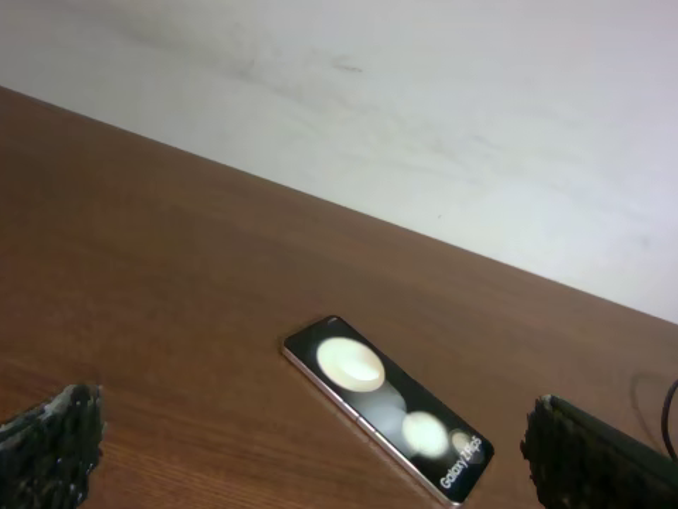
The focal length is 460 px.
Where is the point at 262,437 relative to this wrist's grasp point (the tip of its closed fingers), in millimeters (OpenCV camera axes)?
(-45, 82, 193)

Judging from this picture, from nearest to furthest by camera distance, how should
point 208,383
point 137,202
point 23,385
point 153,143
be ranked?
point 23,385, point 208,383, point 137,202, point 153,143

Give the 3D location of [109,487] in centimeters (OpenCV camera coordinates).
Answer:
(-11.9, 12.1, 23.2)

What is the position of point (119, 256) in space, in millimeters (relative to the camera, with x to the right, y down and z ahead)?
(-189, 2, 387)

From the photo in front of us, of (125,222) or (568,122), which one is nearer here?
(125,222)

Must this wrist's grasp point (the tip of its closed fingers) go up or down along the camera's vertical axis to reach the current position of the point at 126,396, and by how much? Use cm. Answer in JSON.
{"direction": "down", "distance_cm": 5.4}

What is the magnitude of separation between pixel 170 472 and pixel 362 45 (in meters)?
0.482

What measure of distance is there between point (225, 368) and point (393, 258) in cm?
28.8

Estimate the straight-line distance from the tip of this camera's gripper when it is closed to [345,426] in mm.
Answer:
240

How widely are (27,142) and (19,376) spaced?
34.3 cm

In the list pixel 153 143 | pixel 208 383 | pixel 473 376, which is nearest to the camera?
pixel 208 383

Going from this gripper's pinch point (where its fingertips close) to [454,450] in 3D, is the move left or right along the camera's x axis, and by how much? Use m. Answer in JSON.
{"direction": "right", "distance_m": 0.086}

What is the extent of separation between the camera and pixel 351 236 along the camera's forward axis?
1.857 feet

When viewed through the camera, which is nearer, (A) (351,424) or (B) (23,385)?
(B) (23,385)

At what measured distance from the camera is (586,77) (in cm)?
53.6

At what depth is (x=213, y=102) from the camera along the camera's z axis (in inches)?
22.93

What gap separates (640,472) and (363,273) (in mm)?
435

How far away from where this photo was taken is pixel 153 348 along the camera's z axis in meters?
0.317

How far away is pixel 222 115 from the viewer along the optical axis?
0.590m

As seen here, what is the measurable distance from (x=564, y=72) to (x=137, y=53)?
1.682 feet

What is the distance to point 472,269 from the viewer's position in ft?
1.995

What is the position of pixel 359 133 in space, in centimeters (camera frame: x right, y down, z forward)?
(2.6, -15.4, 58.8)

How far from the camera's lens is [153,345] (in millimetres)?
320

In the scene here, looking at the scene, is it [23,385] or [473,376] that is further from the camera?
[473,376]

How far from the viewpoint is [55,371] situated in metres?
0.276

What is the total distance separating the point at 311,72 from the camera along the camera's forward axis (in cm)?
55.7

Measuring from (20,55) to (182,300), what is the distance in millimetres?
455
